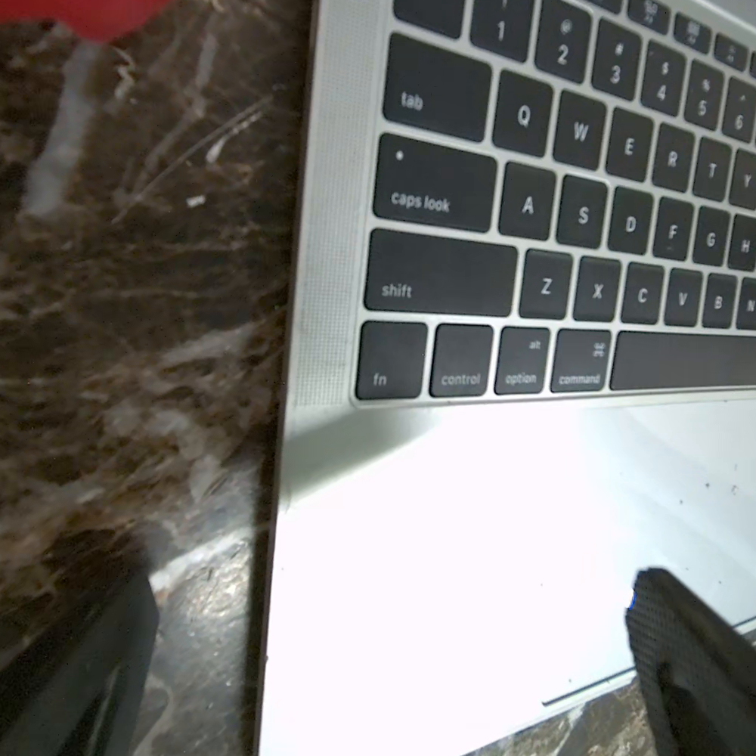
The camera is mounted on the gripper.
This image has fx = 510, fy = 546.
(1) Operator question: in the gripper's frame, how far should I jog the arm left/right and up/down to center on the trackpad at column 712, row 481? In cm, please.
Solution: right: 11.5 / down: 4.5
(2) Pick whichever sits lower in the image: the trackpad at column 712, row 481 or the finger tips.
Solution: the finger tips
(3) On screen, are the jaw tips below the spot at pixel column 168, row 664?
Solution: no
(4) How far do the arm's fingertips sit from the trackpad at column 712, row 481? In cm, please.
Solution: 14.3
